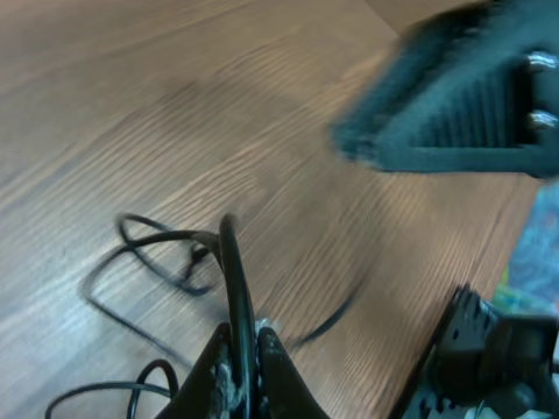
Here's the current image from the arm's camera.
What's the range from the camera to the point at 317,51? 68.2 cm.
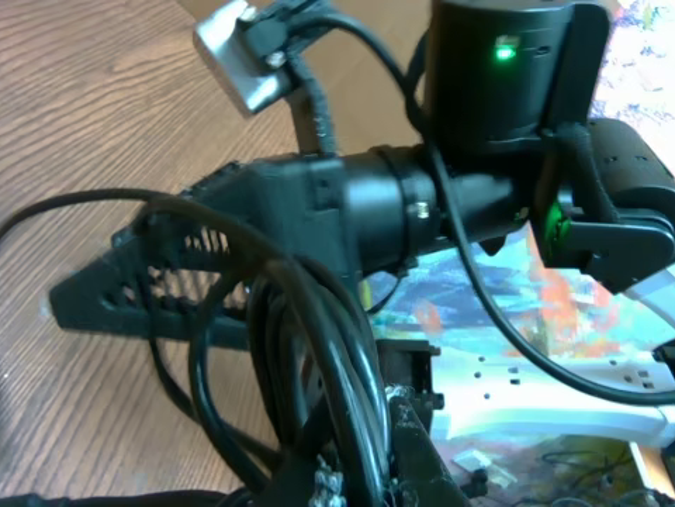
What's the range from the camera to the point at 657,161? 21.2 cm.
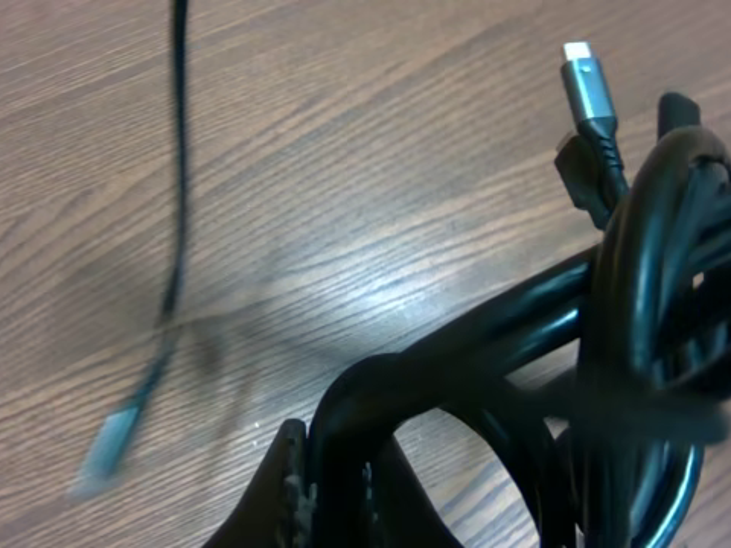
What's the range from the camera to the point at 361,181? 35.2 cm.
